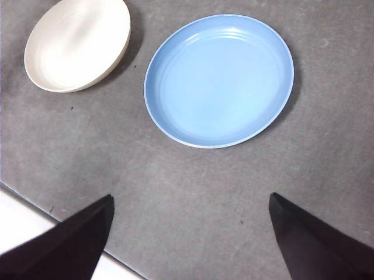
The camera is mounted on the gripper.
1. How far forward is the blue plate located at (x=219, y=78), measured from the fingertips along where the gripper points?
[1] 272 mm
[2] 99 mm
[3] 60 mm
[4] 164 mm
1
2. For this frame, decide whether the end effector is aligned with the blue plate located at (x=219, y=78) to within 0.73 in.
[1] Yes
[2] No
2
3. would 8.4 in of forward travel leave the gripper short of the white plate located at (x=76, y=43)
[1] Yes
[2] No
1
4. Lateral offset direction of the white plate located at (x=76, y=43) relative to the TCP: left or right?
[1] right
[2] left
2
